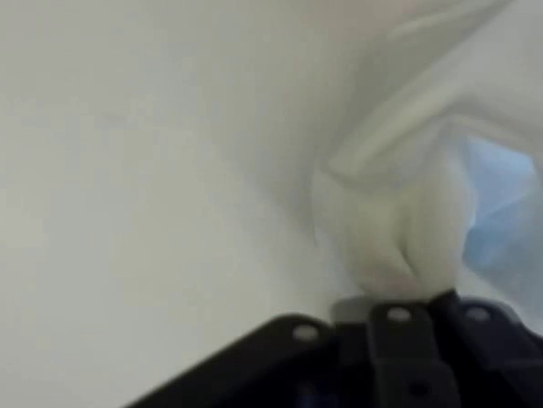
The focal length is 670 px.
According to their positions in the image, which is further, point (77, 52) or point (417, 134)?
point (77, 52)

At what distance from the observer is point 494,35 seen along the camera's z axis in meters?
0.155

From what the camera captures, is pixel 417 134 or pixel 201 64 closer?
pixel 417 134

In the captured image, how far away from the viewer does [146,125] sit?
17.9 centimetres

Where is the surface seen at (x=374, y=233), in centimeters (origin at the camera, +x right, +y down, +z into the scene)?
(2.3, 0.7, 14.8)

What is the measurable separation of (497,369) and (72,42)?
13.3cm

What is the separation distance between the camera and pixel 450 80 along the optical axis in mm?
153

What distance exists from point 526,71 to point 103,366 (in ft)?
0.447

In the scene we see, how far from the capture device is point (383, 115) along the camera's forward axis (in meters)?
0.151

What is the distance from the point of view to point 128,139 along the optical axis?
18.0 centimetres

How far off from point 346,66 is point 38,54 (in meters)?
0.082

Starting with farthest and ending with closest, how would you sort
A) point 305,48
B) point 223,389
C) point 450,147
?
1. point 305,48
2. point 450,147
3. point 223,389

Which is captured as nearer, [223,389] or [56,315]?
[223,389]

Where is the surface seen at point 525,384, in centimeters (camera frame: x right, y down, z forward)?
(3.7, 2.7, 9.8)

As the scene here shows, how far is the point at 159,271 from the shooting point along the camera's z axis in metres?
0.184

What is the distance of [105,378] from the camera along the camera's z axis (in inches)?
7.52

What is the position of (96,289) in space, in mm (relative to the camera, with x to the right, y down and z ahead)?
(-49, 24, 187)

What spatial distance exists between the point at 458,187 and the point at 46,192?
0.359ft

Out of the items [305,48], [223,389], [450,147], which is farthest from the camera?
[305,48]

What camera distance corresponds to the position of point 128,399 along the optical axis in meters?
0.191

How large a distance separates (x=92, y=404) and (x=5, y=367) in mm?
28

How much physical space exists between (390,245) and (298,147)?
0.135ft

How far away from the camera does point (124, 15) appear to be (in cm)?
17.5
